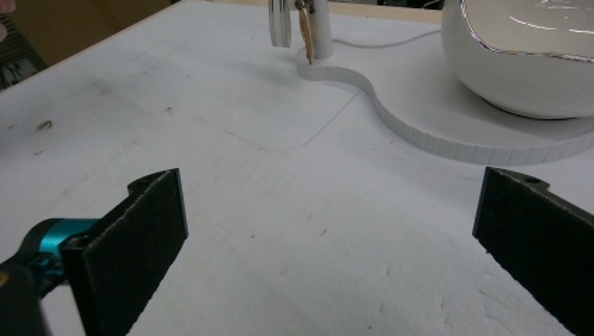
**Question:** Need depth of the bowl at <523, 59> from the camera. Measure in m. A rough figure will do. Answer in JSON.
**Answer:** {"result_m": 0.15}

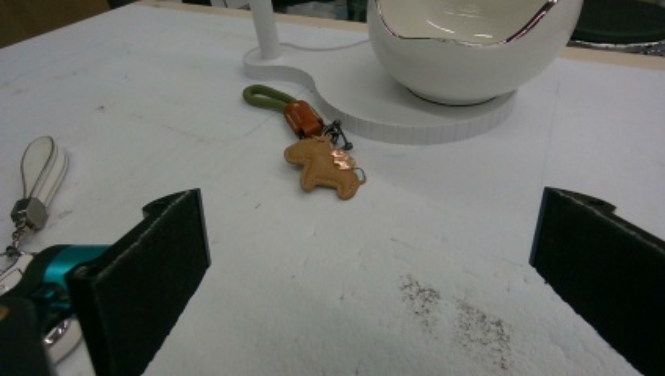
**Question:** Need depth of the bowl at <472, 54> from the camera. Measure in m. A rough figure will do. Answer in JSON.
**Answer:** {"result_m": 0.19}

